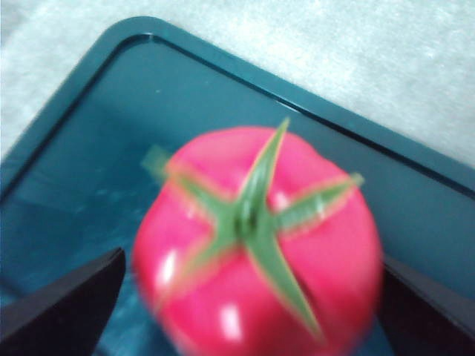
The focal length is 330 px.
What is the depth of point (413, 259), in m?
0.14
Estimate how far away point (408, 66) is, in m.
0.17
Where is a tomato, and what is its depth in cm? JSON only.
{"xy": [256, 255], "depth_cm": 8.5}
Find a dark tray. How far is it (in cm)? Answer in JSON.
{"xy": [151, 85], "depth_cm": 17.4}
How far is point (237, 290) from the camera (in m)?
0.08
